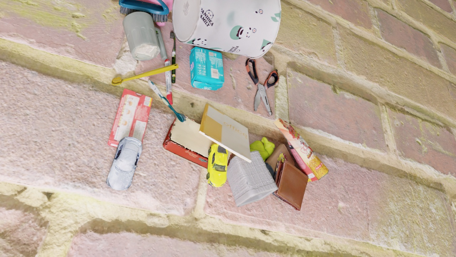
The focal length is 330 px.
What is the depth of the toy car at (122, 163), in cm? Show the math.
Edges: (133, 137), (115, 190)
Real size: about 12.4 cm
Size in the image = sqrt((133 - 115)^2 + (190 - 137)^2) = 56 px
Depth = focal length * real size / size in the image = 330 * 12.4 / 56 = 73.1 cm
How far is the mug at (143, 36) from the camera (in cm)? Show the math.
Edges: (134, 11), (148, 60)
Real size: about 13.9 cm
Size in the image = sqrt((148 - 134)^2 + (60 - 11)^2) = 51 px
Depth = focal length * real size / size in the image = 330 * 13.9 / 51 = 89.9 cm
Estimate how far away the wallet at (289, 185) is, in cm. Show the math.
Edges: (280, 160), (299, 210)
Real size: about 14.5 cm
Size in the image = sqrt((299 - 280)^2 + (210 - 160)^2) = 53 px
Depth = focal length * real size / size in the image = 330 * 14.5 / 53 = 90.3 cm
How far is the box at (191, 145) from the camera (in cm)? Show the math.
Edges: (168, 130), (209, 149)
Real size: about 11.4 cm
Size in the image = sqrt((209 - 168)^2 + (149 - 130)^2) = 45 px
Depth = focal length * real size / size in the image = 330 * 11.4 / 45 = 83.6 cm
